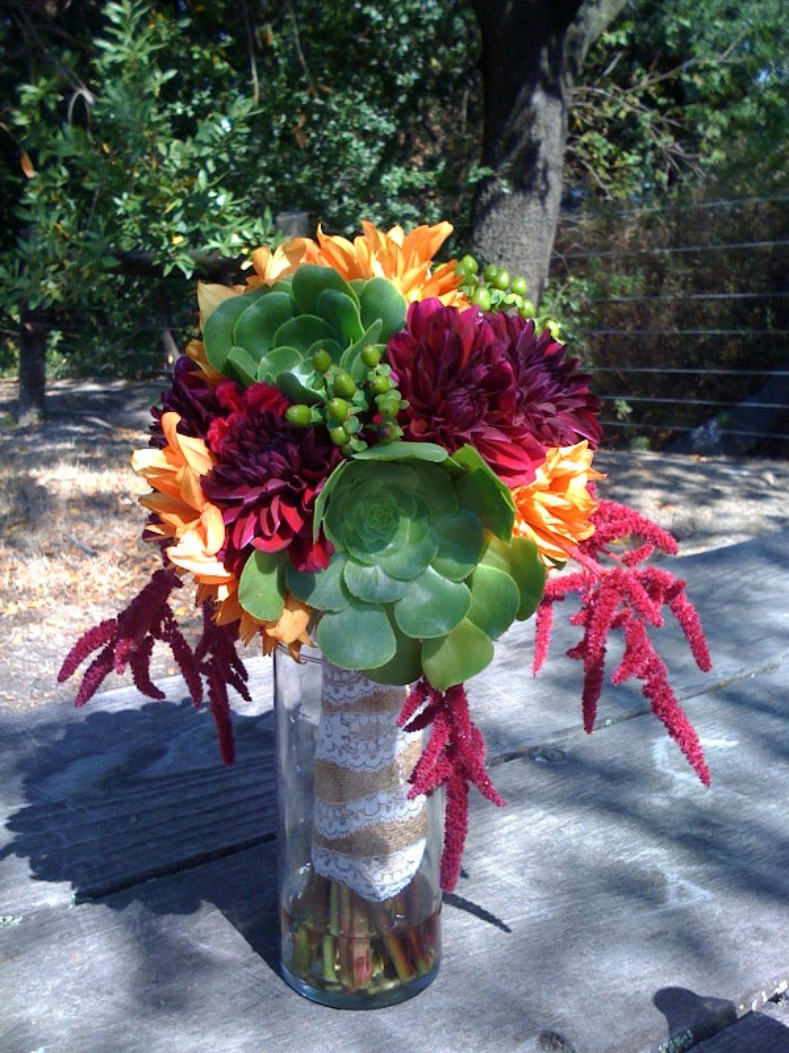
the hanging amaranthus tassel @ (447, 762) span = 10.9 centimetres
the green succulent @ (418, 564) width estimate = 12.7 centimetres
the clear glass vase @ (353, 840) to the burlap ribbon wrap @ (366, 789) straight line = 2.9 centimetres
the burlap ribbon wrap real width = 5.1 centimetres
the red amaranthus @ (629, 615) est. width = 8.7 centimetres
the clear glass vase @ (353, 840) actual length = 19.9 centimetres
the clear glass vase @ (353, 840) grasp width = 8.9 centimetres
